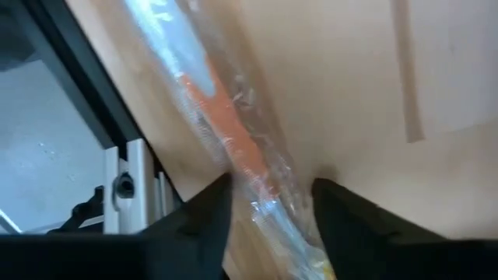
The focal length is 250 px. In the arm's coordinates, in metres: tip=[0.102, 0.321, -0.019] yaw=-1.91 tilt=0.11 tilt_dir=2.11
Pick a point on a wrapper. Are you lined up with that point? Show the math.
Wrapper: pixel (215, 96)
Where the gripper would land: (273, 184)
Error right in the picture ≈ -0.021 m
Error up in the picture ≈ 0.041 m
Picture right, in the arm's axes = (cos(yaw), sin(yaw)) = (cos(-1.91), sin(-1.91)) = (-0.333, -0.943)
Picture up, in the arm's axes = (-sin(yaw), cos(yaw)) = (0.943, -0.333)
Move = error right · picture right + error up · picture up = -0.021 · (-0.333, -0.943) + 0.041 · (0.943, -0.333) = (0.046, 0.006) m
New position = tip + move = (0.102, 0.321) + (0.046, 0.006) = (0.148, 0.327) m
Length of the move = √(0.046² + 0.006²) = 0.046 m
Lined up (within 0.02 m)? 0.046 ≥ 0.02, so no
